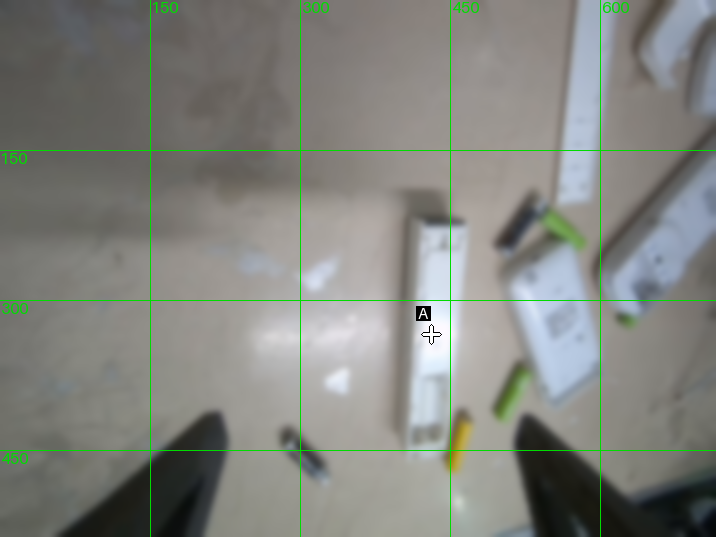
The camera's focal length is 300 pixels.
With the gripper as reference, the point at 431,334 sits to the right.
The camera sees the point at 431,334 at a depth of eighteen centimetres.
